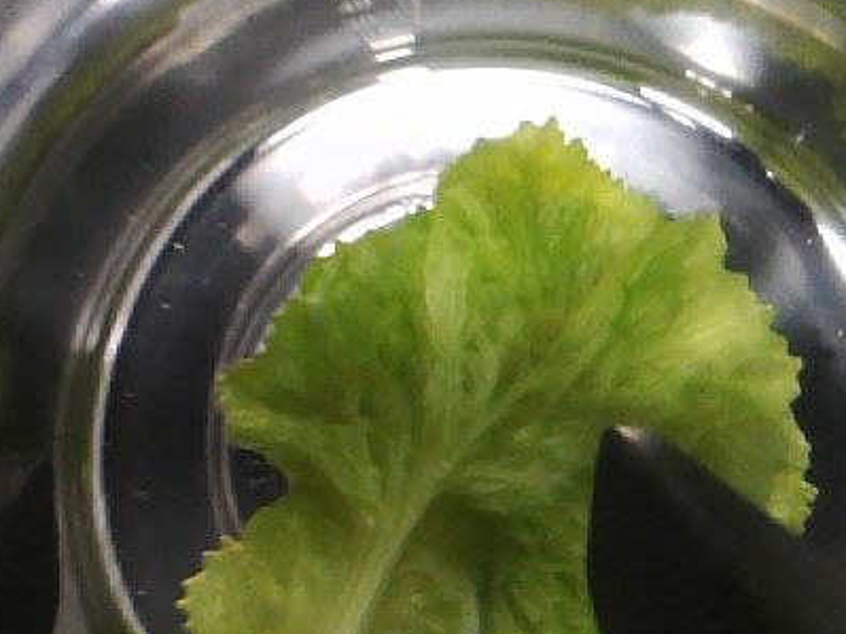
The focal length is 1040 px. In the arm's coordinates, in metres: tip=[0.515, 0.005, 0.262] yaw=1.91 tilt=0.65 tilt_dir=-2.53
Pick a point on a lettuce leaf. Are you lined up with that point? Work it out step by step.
Lettuce leaf: pixel (433, 391)
Where the gripper would land if lowered vertically: (410, 505)
Error right in the picture ≈ 0.006 m
Error up in the picture ≈ 0.026 m
Picture right, in the arm's axes = (cos(yaw), sin(yaw)) = (cos(1.91), sin(1.91)) = (-0.333, 0.943)
Picture up, in the arm's axes = (-sin(yaw), cos(yaw)) = (-0.943, -0.333)
Move = error right × picture right + error up × picture up = 0.006 × (-0.333, 0.943) + 0.026 × (-0.943, -0.333) = (-0.027, -0.003) m
Target = tip + move = (0.515, 0.005) + (-0.027, -0.003) = (0.488, 0.002) m
Length of the move = √((-0.027)² + (-0.003)²) = 0.027 m
Lined up (within 0.02 m)? 0.027 ≥ 0.02, so no
